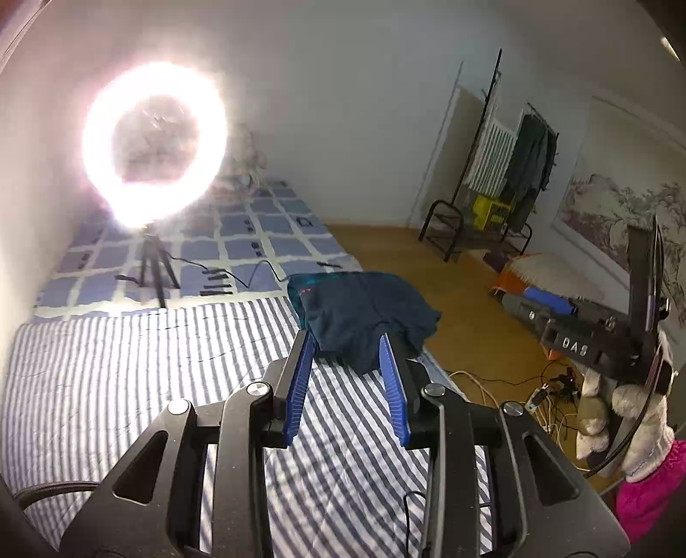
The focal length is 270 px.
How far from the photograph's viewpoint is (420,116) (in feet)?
6.639

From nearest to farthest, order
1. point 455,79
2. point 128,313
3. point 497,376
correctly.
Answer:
point 128,313, point 497,376, point 455,79

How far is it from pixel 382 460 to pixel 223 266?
64.5 centimetres

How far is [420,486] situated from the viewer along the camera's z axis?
32.6 cm

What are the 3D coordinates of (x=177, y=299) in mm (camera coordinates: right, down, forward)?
(-398, 52, 551)

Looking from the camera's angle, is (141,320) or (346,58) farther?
(346,58)

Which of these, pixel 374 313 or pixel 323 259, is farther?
pixel 323 259

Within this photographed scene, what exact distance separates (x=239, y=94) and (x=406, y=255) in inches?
69.41

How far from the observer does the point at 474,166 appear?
6.453ft

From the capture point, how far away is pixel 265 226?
1026 millimetres

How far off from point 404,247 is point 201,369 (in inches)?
81.86

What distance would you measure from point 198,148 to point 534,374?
182.9 centimetres

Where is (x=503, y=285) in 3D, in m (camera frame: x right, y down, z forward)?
(1.246, 0.059, 1.808)

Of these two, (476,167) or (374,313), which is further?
(476,167)

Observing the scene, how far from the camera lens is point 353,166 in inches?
81.51

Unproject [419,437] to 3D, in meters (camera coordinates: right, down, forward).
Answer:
(0.022, 0.046, 0.065)

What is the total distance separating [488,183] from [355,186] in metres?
1.298

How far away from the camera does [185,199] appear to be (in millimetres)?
452

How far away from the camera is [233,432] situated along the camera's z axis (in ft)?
0.192

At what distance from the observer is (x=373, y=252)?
2.027 m

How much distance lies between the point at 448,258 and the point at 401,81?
1605 mm

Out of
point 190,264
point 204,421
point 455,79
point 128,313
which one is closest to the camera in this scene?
point 204,421

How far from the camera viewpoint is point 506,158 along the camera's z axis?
6.756 ft
